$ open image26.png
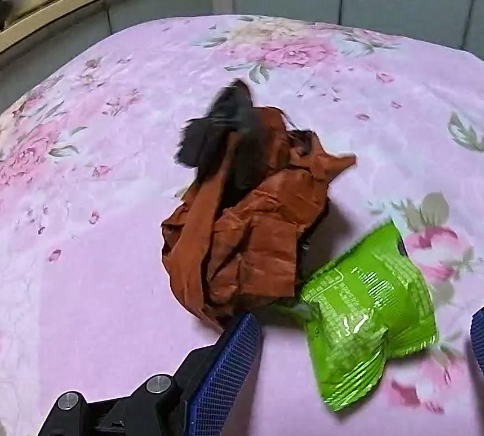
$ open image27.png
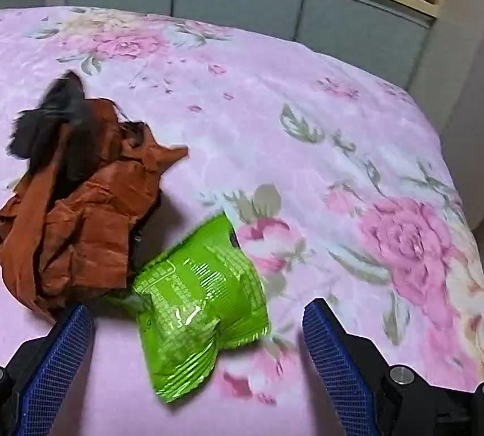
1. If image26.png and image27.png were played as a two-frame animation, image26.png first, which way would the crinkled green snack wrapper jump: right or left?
left
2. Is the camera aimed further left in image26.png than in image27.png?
yes
